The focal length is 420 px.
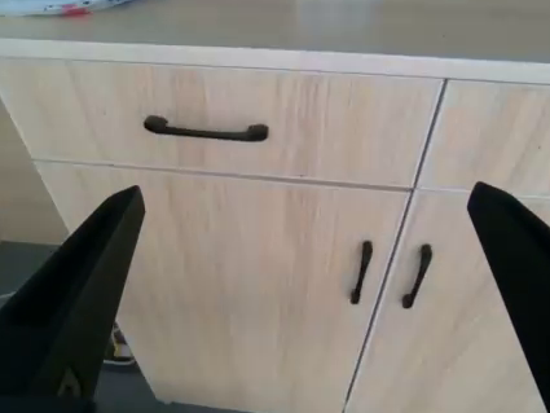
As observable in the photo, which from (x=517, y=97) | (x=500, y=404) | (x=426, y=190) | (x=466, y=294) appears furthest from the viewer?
(x=500, y=404)

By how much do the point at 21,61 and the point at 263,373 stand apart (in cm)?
76.3

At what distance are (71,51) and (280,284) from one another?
0.408 meters

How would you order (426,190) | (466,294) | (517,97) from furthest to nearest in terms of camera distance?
(466,294), (426,190), (517,97)

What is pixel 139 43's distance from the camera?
0.367 m

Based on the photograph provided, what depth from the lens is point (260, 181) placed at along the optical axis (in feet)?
1.563

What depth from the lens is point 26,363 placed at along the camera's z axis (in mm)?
65

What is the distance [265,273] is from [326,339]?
9.16 inches

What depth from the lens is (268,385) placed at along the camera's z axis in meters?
0.974

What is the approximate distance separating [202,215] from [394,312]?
0.346m

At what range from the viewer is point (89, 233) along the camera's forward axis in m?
0.096

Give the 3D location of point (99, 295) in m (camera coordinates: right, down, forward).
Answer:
(-0.037, 0.019, 0.089)

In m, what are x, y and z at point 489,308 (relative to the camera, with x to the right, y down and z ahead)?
(0.323, 0.154, 0.631)

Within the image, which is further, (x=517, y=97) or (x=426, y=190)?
(x=426, y=190)

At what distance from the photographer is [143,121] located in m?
0.429

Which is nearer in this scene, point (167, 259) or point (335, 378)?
point (167, 259)

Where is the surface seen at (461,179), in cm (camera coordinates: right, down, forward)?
(19.6, -2.8, 44.7)

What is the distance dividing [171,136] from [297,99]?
0.138 m

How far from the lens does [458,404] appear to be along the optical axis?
90.8 centimetres

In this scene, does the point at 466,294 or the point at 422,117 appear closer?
the point at 422,117

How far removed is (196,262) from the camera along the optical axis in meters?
0.618

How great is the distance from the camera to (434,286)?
60.1 centimetres

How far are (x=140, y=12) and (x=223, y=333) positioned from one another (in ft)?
1.881
